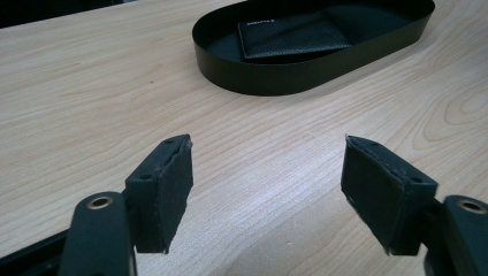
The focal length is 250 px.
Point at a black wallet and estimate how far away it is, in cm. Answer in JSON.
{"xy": [300, 35], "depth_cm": 25.9}
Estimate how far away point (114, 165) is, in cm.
17.4
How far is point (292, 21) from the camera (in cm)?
28.5
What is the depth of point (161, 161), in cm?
7.8
